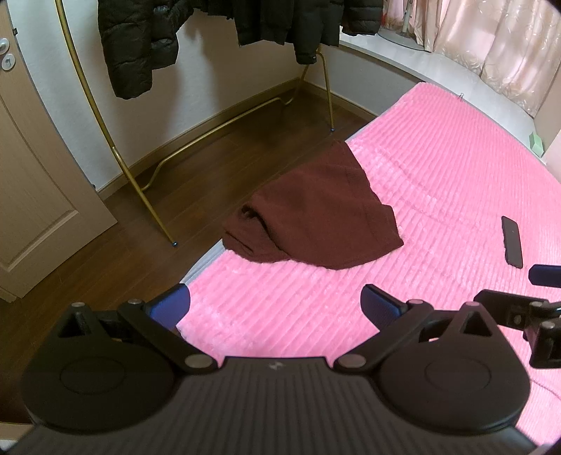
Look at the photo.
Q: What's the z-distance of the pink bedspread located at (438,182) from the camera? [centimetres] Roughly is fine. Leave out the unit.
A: 79
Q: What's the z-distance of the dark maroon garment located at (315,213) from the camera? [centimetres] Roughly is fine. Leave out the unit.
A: 67
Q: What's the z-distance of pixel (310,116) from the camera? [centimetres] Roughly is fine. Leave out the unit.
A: 205
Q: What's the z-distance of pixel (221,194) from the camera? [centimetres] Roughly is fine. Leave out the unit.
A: 158
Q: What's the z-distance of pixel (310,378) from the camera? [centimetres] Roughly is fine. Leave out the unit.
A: 5
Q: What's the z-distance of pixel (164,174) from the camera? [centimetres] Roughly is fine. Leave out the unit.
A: 167
